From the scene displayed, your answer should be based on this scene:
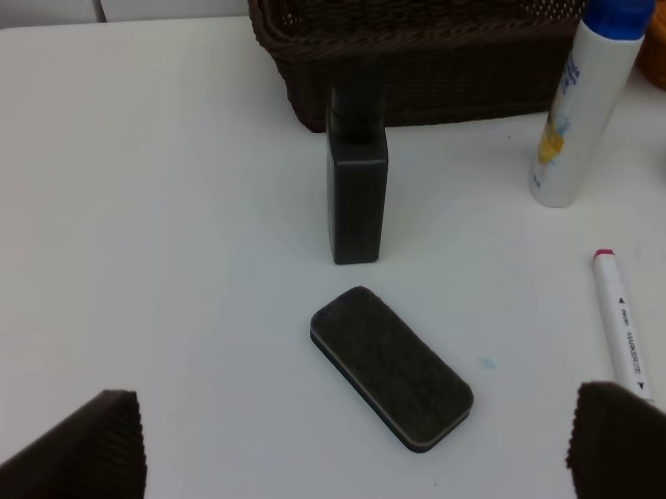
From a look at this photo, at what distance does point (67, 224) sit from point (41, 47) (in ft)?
0.76

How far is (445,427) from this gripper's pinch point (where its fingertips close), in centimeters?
26.7

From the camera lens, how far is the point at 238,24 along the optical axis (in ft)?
2.09

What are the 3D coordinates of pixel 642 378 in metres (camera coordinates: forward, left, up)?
(0.405, -0.193, -0.080)

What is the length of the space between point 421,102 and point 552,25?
0.11 m

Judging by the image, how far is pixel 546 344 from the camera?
428 mm

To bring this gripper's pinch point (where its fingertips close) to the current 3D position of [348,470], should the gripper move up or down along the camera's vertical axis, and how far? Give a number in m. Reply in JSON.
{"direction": "down", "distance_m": 0.097}

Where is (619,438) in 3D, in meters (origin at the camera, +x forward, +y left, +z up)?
(0.104, -0.046, -0.030)

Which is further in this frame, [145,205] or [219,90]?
[219,90]

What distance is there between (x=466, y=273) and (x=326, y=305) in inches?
4.38

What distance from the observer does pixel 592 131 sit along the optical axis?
437 millimetres

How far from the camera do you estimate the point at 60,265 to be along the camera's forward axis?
1.487ft

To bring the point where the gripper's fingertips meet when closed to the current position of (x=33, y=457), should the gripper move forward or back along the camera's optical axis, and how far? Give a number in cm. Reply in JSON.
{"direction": "back", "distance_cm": 3.0}

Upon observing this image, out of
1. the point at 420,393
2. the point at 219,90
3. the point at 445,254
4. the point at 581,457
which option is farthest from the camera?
the point at 219,90

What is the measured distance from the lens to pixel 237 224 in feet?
1.58

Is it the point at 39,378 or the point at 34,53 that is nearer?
the point at 39,378

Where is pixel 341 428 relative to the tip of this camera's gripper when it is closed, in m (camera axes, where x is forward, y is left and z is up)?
(0.264, 0.002, -0.077)

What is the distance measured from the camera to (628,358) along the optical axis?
0.41m

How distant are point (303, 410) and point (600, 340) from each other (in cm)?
20.7

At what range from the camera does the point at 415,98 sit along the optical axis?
0.52 metres

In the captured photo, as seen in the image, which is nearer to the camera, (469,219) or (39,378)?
(39,378)

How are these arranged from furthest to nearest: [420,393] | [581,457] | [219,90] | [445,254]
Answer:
[219,90], [445,254], [420,393], [581,457]

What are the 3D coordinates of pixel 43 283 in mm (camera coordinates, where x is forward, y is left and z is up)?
(444, 206, -21)

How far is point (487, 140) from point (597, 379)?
227 mm

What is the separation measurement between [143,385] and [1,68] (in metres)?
0.36

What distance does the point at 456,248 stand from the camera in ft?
1.56

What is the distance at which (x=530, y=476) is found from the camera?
37.3 cm
